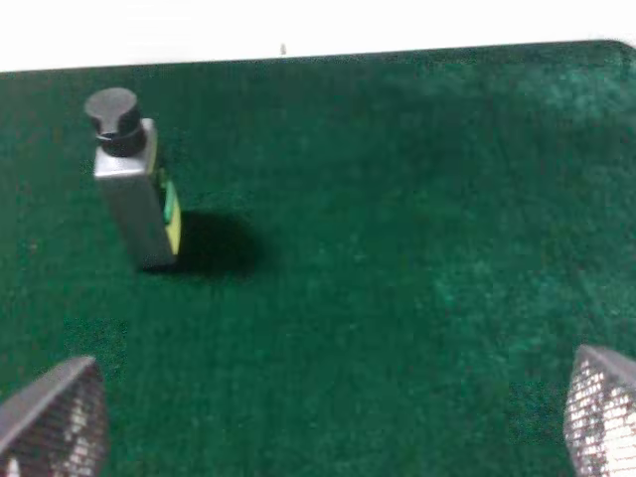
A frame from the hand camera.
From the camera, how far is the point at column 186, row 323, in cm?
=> 44.4 cm
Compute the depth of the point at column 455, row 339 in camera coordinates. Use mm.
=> 424 mm
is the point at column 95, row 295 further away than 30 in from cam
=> no
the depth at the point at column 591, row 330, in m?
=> 0.424 m
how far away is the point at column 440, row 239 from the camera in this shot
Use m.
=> 0.483 m
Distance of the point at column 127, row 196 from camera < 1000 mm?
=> yes
